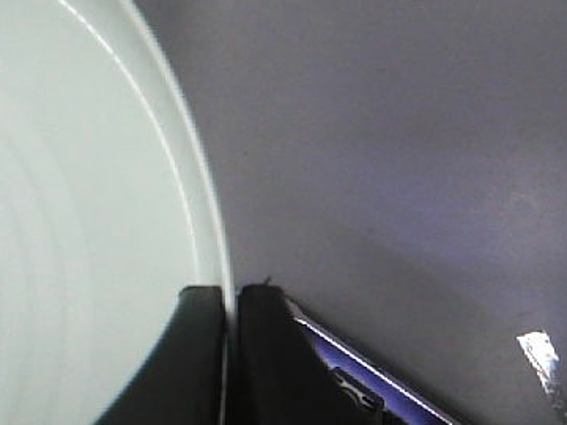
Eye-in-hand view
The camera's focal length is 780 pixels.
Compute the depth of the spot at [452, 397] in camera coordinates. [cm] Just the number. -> 107.6
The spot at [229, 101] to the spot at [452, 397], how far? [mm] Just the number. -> 511
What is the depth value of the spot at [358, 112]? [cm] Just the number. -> 110.8
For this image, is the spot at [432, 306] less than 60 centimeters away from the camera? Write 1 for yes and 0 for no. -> 0
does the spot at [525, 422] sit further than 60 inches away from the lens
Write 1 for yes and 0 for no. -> 0
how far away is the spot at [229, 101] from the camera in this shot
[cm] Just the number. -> 113.0
